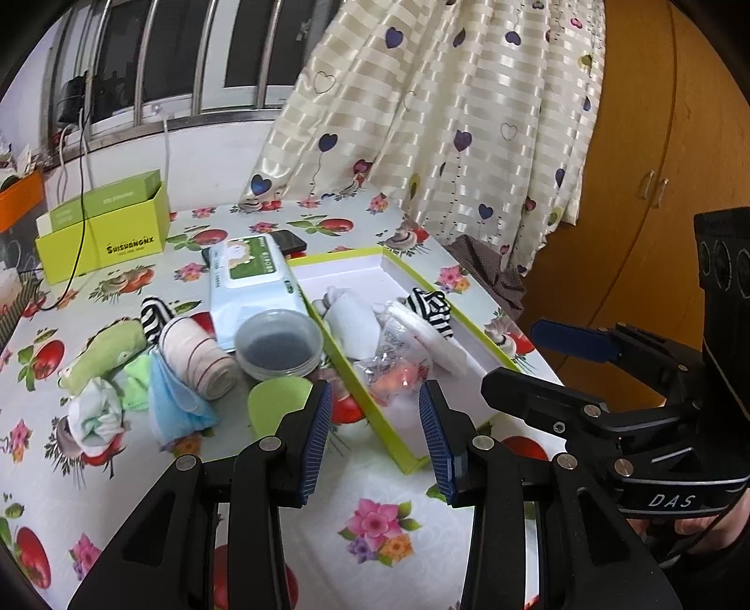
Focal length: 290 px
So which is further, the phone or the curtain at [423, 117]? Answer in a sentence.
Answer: The curtain is deeper.
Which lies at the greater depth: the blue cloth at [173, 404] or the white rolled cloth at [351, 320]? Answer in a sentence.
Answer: I'd go with the white rolled cloth.
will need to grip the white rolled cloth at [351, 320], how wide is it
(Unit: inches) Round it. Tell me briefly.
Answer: The white rolled cloth at [351, 320]: about 2 in.
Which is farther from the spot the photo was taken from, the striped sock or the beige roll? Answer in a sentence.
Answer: The striped sock is farther.
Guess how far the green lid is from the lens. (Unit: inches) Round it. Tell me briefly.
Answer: Roughly 7 in.
